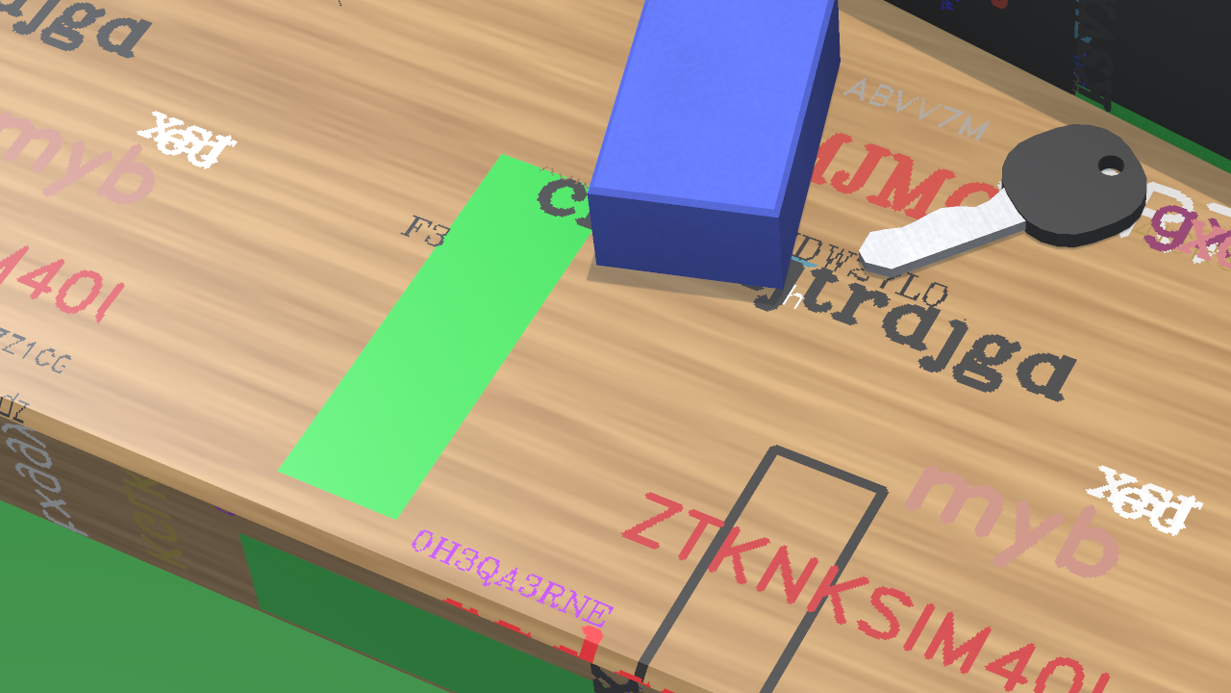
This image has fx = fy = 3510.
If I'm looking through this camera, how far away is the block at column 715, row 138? 518 millimeters
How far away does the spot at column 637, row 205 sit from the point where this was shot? 514 millimeters
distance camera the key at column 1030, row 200 526 millimeters
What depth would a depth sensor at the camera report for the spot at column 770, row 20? 532 millimeters
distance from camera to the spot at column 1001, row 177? 534 millimeters
